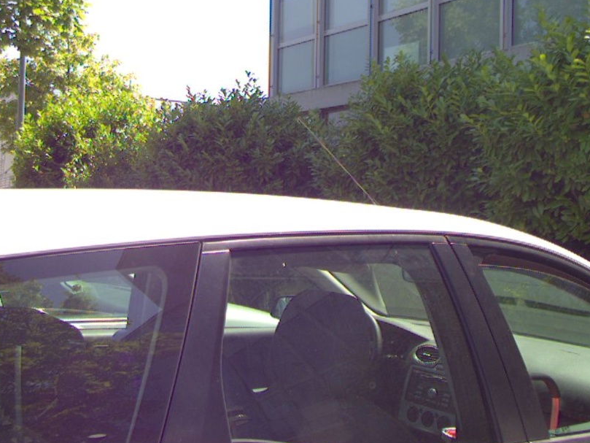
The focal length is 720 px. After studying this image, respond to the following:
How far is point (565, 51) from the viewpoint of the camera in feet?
18.7

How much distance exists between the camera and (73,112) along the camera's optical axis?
493 inches

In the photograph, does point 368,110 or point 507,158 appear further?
point 368,110

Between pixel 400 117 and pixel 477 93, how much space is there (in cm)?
142

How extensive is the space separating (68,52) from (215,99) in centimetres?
1058

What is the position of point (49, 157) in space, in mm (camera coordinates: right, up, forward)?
(-4336, 1096, 12202)

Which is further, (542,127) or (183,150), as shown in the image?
(183,150)

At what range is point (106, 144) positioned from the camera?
37.5 ft

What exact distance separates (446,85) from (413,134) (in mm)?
569

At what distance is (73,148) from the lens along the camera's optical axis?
11.7 metres

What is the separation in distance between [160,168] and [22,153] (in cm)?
439

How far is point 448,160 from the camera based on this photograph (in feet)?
23.8

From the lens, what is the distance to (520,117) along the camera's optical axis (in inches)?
230

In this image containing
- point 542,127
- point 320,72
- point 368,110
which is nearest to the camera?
point 542,127

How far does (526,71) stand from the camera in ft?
19.6

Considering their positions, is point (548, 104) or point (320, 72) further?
point (320, 72)

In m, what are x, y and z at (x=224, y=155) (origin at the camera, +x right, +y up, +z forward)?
(-0.87, 0.78, 8.82)

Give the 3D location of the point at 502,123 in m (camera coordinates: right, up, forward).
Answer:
(1.57, 0.73, 5.93)

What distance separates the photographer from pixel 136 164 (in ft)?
32.8

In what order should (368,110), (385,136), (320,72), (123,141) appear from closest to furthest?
(385,136) < (368,110) < (123,141) < (320,72)

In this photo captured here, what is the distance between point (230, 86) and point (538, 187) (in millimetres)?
5697

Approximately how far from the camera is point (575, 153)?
18.2ft

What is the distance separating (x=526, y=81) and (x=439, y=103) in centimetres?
145
